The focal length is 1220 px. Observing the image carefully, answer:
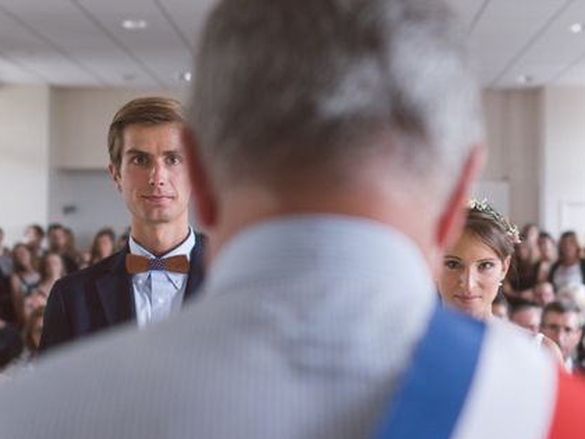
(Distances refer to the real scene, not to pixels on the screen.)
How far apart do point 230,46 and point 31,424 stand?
269 millimetres

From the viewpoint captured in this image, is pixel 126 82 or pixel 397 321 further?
pixel 126 82

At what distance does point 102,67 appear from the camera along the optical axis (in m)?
15.4

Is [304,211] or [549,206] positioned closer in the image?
[304,211]

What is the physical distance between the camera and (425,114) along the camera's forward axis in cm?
79

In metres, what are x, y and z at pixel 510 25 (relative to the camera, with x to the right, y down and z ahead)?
(2.18, -1.94, 12.18)

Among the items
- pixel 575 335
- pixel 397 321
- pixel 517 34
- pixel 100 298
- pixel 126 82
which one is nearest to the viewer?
pixel 397 321

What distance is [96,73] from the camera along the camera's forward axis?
15.9 meters

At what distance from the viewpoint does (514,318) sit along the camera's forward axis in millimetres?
7107

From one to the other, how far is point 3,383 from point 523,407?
325 mm

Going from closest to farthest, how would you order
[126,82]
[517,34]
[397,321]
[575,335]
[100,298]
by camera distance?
1. [397,321]
2. [100,298]
3. [575,335]
4. [517,34]
5. [126,82]

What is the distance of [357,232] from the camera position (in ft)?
2.48

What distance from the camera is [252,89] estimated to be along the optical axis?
776mm

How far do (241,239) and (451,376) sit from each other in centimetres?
16

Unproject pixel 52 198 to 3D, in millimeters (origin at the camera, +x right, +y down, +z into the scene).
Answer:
(-3429, -297, 17442)

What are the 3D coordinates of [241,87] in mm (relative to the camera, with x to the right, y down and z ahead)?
(-32, -84, 780)

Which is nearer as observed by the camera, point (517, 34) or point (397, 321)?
point (397, 321)

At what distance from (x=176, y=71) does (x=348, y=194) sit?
15178 millimetres

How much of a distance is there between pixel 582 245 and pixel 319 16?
16.7 meters

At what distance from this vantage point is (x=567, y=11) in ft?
37.4

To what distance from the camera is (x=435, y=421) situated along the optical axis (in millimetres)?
723

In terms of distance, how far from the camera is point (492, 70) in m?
15.4

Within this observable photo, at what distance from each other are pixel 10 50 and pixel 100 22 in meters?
2.27
